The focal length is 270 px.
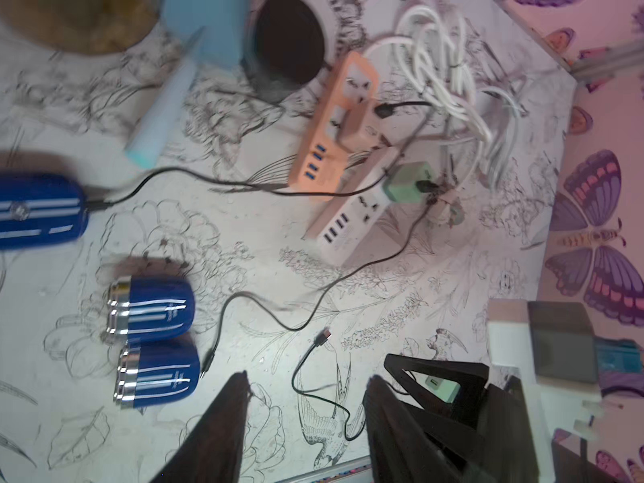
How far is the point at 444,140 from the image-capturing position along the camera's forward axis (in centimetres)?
42.3

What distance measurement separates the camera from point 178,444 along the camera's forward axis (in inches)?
11.35

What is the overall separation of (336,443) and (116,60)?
1.627 feet

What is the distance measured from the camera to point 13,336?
0.698 feet

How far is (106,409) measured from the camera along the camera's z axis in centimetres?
25.1

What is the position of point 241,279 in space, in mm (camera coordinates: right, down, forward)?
(-92, 40, 301)

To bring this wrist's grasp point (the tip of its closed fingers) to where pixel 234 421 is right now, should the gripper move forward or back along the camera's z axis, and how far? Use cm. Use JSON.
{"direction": "back", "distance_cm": 1.8}

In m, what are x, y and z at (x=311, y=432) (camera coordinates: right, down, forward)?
(-0.015, 0.242, 0.372)

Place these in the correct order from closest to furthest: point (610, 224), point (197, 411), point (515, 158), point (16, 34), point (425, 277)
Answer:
point (16, 34) < point (197, 411) < point (425, 277) < point (515, 158) < point (610, 224)

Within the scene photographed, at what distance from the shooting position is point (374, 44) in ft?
1.13

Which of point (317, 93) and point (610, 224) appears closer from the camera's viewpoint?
point (317, 93)

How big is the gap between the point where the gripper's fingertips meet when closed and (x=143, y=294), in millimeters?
200

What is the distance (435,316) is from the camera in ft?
1.55

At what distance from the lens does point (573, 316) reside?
15.2cm

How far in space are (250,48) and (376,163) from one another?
0.592 ft

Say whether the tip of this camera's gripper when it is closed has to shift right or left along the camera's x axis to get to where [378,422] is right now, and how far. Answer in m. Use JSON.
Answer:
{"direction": "right", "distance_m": 0.022}

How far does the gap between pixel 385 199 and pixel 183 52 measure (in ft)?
0.85

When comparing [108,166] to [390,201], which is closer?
[108,166]

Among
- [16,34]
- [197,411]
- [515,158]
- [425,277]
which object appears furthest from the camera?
[515,158]

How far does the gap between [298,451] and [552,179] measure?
27.82 inches

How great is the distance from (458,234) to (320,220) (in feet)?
0.92

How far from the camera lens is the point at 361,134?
0.875ft

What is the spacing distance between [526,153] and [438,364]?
20.24 inches

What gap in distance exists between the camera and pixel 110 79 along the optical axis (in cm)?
22.4

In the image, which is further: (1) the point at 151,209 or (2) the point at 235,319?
(2) the point at 235,319

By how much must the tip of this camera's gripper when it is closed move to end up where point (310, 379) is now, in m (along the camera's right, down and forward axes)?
(-0.011, 0.122, 0.265)

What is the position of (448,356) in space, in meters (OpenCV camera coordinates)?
(0.227, 0.192, 0.502)
